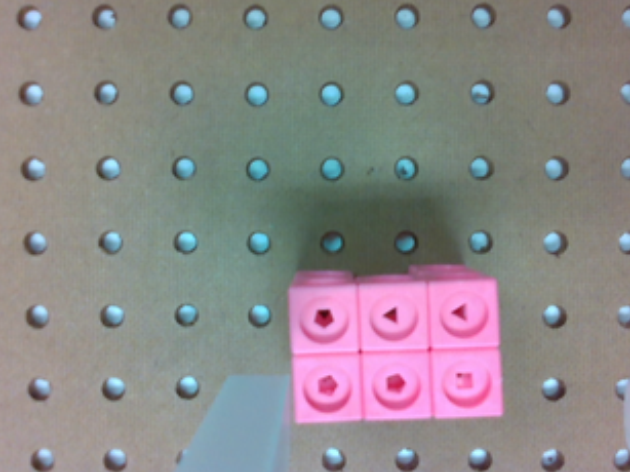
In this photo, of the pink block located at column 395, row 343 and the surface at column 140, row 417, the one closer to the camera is the pink block located at column 395, row 343.
